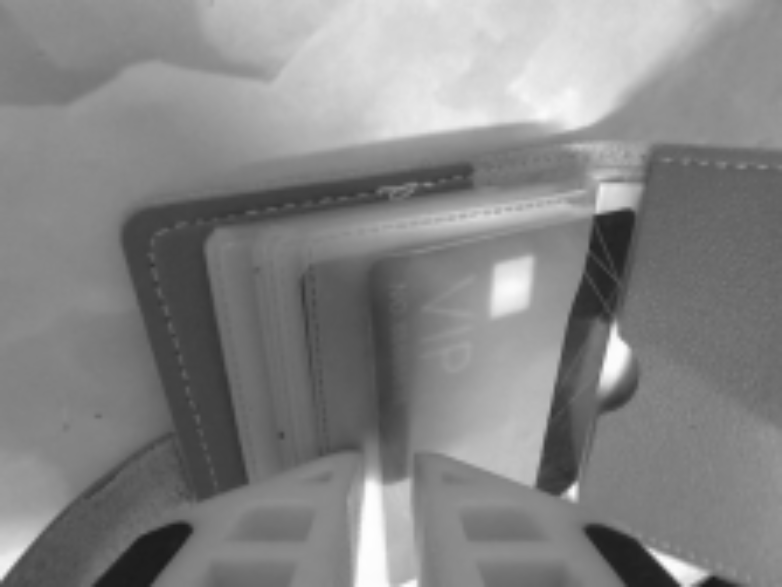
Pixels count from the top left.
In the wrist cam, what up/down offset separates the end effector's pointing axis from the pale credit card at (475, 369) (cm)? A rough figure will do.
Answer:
Approximately 2 centimeters up.
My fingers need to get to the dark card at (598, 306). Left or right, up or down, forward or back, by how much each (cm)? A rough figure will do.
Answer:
I'd say 4 centimeters right, 3 centimeters up and 2 centimeters forward.
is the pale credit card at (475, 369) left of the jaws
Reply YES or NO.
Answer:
NO
